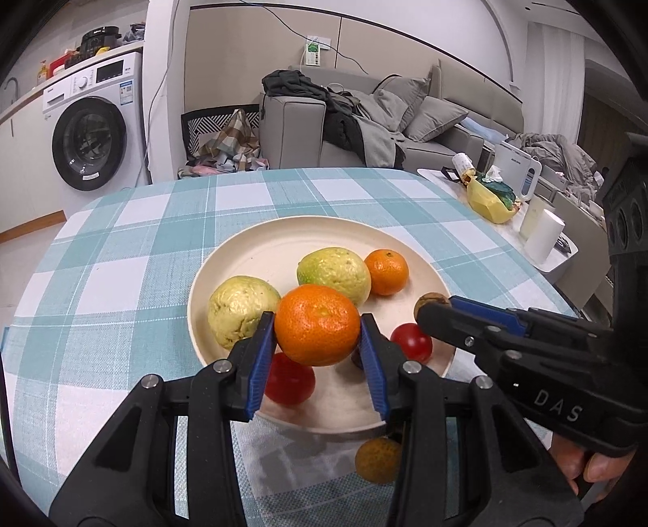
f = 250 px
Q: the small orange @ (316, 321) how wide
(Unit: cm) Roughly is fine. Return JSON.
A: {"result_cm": 4}
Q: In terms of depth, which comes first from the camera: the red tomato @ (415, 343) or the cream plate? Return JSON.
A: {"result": "red tomato"}
